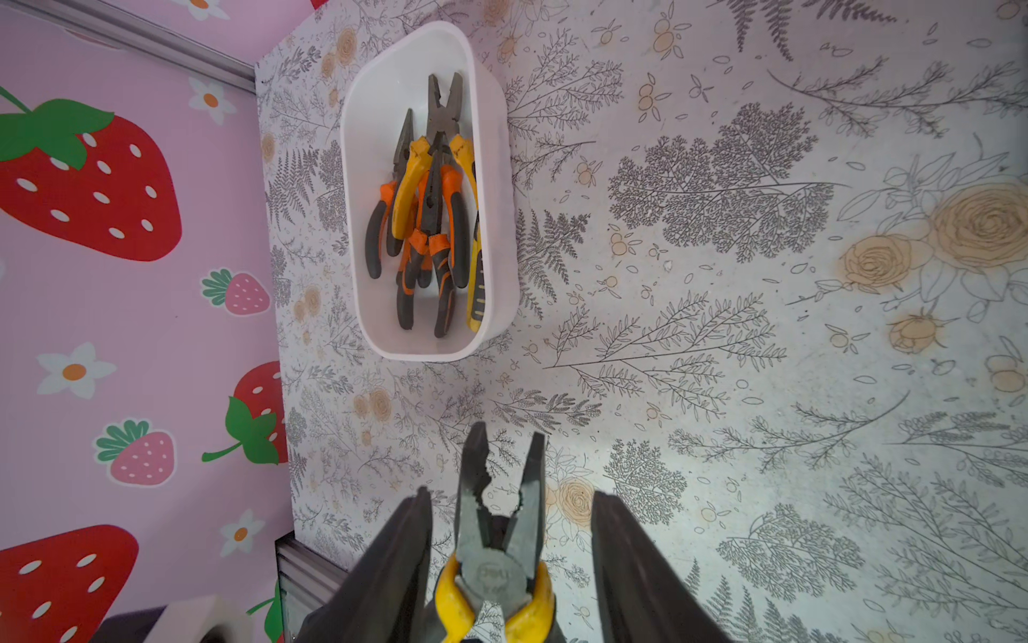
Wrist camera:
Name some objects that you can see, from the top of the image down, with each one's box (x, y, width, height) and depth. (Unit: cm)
- white plastic bin: [341, 21, 179, 341], 35.2 cm
- orange and black pliers: [365, 109, 48, 170], 35.0 cm
- orange and black pliers: [397, 133, 66, 205], 34.7 cm

